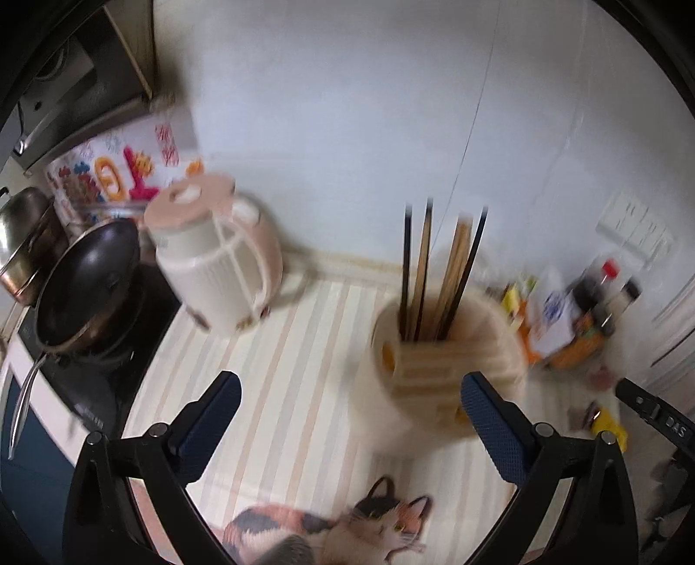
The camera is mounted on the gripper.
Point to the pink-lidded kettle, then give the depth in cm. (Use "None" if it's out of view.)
(216, 260), 29 centimeters

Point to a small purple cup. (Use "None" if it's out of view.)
None

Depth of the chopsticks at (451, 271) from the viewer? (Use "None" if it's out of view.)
22 centimeters.

